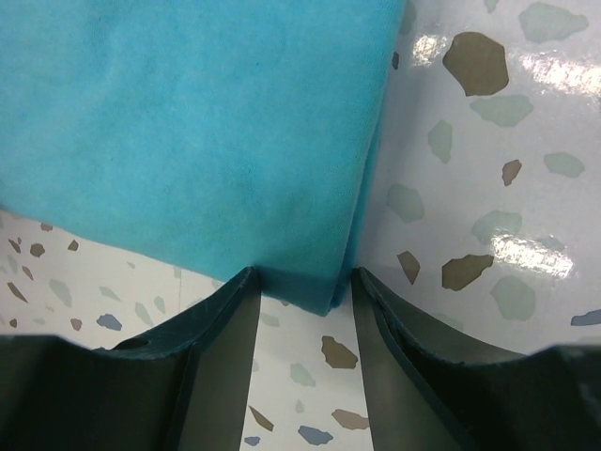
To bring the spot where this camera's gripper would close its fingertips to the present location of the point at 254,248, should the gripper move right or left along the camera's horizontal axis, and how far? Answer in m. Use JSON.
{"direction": "left", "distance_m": 0.019}

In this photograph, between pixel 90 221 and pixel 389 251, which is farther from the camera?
pixel 90 221

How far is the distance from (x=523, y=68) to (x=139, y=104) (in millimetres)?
132

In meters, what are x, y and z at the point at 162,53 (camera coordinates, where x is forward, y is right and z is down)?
(0.130, -0.051, -0.063)

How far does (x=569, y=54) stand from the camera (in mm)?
105

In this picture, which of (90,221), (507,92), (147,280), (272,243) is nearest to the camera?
(507,92)

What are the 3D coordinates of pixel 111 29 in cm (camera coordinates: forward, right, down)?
(13.3, -7.1, -7.3)

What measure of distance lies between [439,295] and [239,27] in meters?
0.119

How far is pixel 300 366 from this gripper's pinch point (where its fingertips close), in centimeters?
5.7

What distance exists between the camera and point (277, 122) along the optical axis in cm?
12.4

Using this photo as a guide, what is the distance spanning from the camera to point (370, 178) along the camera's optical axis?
13.4 cm

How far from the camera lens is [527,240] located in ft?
0.413

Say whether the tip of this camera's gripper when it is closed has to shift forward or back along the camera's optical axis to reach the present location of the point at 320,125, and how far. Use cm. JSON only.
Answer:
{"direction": "back", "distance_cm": 3.0}

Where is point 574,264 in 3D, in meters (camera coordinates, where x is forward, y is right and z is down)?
(0.123, 0.090, 0.011)

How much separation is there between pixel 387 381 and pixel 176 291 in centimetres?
13.7

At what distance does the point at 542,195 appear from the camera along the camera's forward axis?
0.120 meters

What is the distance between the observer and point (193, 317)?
9.2 cm

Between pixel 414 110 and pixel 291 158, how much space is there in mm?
44

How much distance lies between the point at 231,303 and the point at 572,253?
0.112 metres

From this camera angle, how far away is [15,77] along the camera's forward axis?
0.153 meters

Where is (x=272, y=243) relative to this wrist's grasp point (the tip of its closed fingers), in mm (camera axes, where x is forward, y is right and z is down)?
(-10, -12, -13)

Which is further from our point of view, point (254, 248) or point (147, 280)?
point (147, 280)

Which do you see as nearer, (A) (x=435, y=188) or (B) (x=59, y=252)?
(A) (x=435, y=188)

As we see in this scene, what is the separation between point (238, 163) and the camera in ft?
0.437

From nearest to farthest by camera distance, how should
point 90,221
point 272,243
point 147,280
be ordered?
1. point 272,243
2. point 90,221
3. point 147,280

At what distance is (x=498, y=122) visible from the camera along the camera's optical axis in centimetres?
11.7
